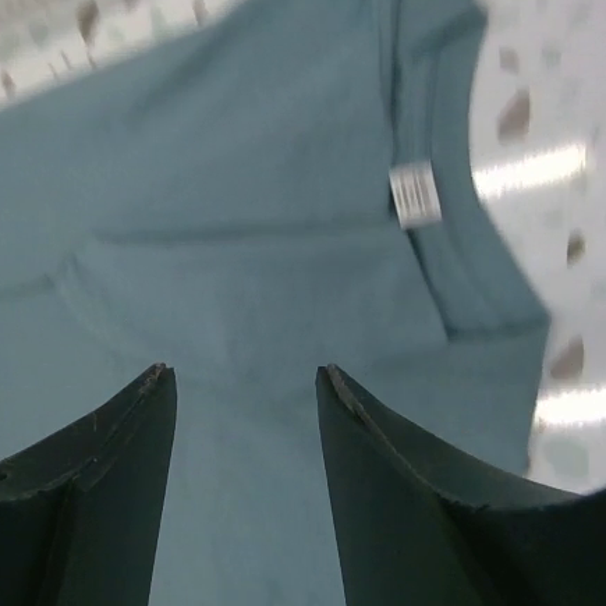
Question: To push the white label seen at column 415, row 198 off the farther of the photo's left and right edges, which side of it do I poke, left or right? Format: JSON
Answer: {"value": "right"}

Question: Which vertical edge of the picture, right or left, is nearest to the cloth seen at column 184, row 209? Format: JSON
Answer: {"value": "left"}

Question: In a per-half count of items, which half's total, right or left, does the white label seen at column 415, row 198 not add to? Format: JSON
Answer: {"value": "left"}

